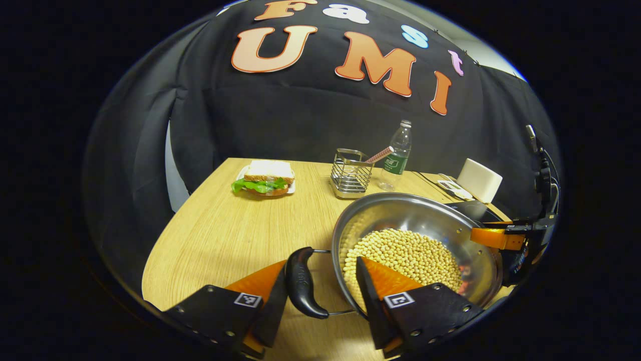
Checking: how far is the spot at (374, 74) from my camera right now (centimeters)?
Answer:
48.1 cm
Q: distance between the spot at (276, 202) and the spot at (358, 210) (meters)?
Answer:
0.169 m
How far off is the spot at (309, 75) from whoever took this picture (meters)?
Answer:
0.466 m
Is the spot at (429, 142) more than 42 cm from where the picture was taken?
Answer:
yes
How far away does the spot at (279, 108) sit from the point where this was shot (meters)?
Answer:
0.523 m
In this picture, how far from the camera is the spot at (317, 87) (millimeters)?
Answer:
498 mm
